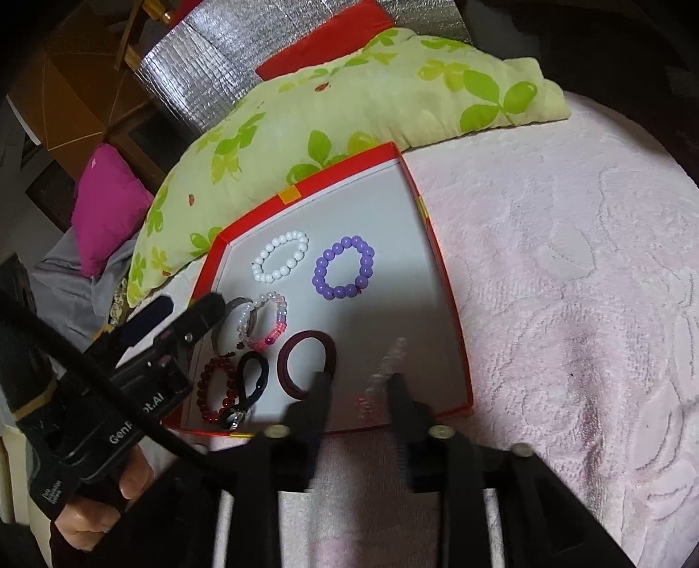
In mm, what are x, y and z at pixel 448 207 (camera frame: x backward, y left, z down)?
(-217, -83, -67)

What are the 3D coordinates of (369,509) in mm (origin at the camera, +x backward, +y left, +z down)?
(-113, -11, 124)

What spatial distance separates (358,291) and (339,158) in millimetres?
185

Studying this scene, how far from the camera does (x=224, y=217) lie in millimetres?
358

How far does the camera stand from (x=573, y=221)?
15.4 cm

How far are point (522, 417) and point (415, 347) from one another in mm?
76

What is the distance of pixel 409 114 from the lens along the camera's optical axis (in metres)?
0.255

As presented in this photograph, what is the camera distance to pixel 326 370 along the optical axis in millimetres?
172

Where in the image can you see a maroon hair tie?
(306,364)

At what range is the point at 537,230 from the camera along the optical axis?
0.166 m

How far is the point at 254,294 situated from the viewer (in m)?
0.261

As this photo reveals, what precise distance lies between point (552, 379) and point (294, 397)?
0.162 meters

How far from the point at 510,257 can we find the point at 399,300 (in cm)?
8.5

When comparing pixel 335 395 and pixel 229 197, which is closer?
pixel 335 395

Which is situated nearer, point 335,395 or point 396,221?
point 335,395

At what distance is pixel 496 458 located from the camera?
0.204 feet

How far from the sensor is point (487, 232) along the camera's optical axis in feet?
0.609

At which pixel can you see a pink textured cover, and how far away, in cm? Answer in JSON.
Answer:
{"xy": [573, 262], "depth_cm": 13.9}

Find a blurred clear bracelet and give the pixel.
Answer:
[386, 369]

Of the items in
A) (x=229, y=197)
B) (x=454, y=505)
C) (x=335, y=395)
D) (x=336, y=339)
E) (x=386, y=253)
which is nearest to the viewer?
(x=454, y=505)
